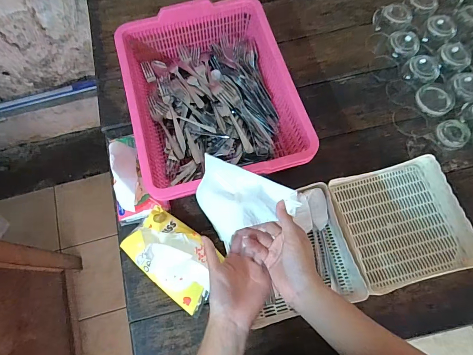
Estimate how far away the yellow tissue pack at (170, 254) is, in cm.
57.9
